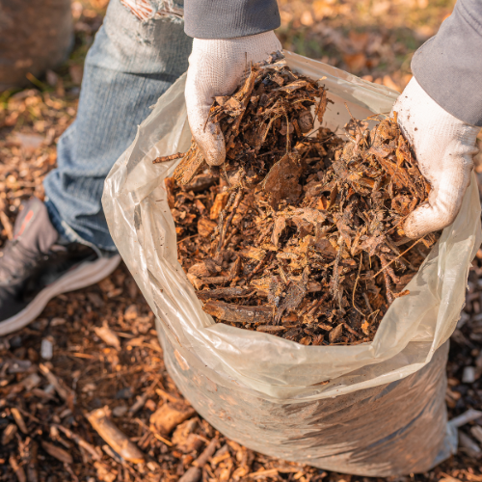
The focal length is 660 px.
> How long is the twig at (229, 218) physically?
8.6 cm
